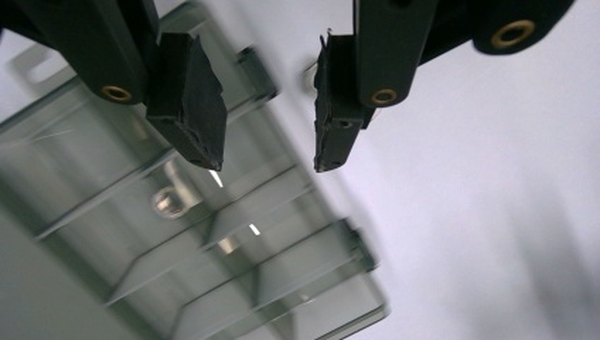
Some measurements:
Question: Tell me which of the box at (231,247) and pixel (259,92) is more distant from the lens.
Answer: The box at (231,247).

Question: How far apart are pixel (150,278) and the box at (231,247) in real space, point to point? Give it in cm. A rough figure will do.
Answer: ~5 centimetres.

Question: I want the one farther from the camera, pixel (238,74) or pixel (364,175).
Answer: Pixel (364,175).

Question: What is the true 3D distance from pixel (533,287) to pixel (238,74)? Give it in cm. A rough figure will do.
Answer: ~28 centimetres.

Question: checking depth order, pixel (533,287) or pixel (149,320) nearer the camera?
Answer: Pixel (149,320).

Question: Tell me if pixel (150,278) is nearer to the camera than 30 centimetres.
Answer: Yes.

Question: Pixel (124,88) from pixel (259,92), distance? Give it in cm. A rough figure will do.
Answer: ~8 centimetres.

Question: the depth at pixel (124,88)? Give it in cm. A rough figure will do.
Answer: ~6 centimetres.

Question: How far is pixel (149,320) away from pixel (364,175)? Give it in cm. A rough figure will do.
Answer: ~17 centimetres.

